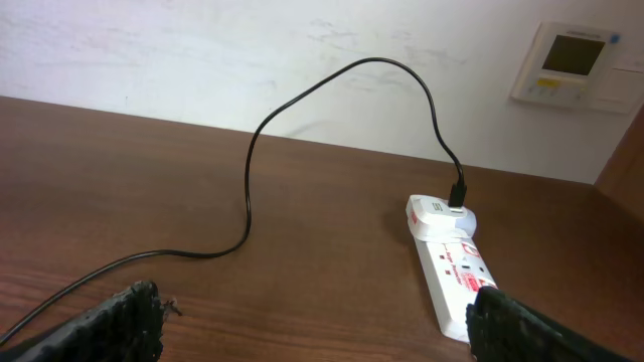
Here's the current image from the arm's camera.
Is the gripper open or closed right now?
Open

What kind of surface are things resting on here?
A brown wooden surface

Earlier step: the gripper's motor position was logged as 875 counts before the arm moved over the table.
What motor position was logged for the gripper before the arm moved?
875 counts

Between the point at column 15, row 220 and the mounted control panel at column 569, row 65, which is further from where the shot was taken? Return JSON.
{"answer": "mounted control panel at column 569, row 65"}

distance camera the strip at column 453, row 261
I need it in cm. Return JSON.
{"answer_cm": 33.7}

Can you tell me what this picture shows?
A black cable runs across a brown wooden surface and plugs into a white device with red markings, with a pale wall and a small screened panel behind it and dark gripper fingers at the bottom edge.

